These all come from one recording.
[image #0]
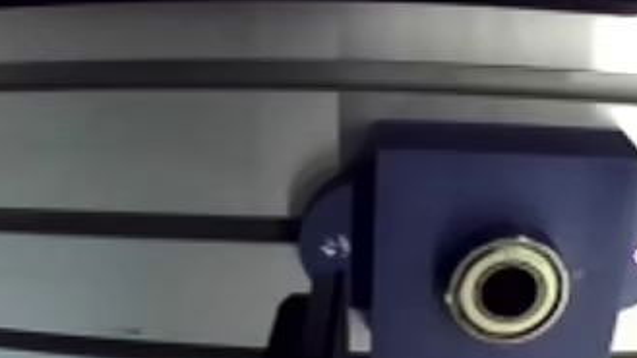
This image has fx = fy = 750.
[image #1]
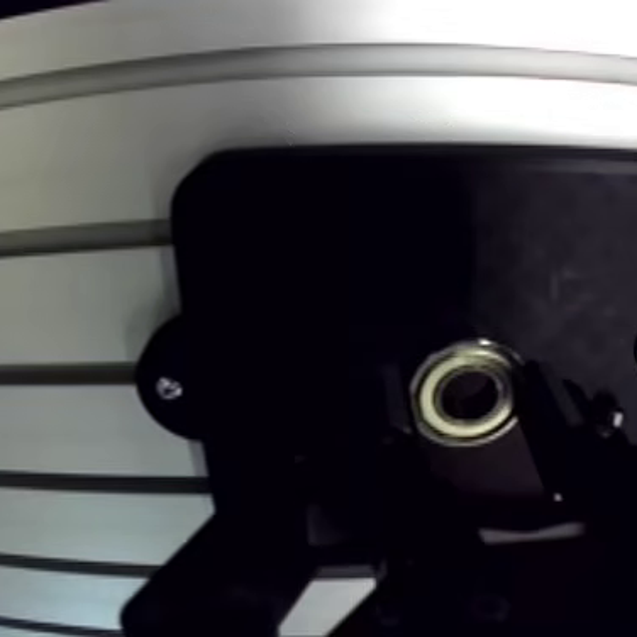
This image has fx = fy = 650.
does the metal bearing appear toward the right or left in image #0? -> Right.
